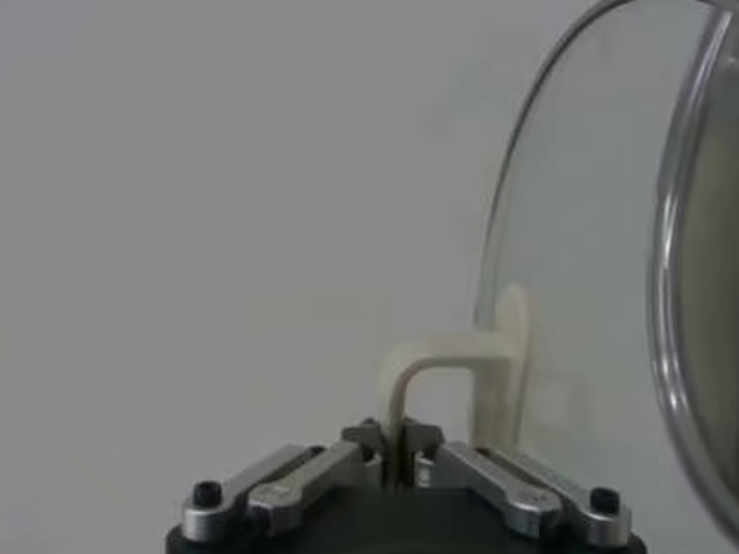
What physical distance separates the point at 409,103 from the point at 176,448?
37.4 cm

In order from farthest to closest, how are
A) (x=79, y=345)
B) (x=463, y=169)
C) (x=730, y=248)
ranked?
(x=79, y=345), (x=463, y=169), (x=730, y=248)

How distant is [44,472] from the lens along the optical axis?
56.8 cm

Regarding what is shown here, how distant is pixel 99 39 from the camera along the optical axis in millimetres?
522

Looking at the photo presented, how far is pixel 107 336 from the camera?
0.551 m

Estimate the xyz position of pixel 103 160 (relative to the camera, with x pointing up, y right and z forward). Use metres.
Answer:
(0.103, -0.237, 0.534)

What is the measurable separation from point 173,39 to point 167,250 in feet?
0.597

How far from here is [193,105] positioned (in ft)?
1.717

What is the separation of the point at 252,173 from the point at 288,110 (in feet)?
0.204

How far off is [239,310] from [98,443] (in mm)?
188

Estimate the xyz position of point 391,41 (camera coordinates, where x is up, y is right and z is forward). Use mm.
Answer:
(197, 18, 505)

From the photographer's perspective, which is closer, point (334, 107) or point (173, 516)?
point (334, 107)

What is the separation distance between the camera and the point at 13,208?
54.4 centimetres

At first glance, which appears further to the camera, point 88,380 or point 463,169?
point 88,380

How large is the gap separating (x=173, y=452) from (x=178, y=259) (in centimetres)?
17.9

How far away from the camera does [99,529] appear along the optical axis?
0.569 m

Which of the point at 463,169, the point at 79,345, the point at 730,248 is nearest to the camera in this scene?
the point at 730,248

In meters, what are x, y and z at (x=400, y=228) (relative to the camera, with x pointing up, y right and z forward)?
(0.042, 0.027, 0.522)

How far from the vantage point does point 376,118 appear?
51.4 centimetres

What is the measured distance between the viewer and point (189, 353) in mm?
547

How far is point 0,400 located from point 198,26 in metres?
0.391

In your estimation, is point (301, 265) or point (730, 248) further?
point (301, 265)

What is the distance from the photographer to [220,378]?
1.794 feet
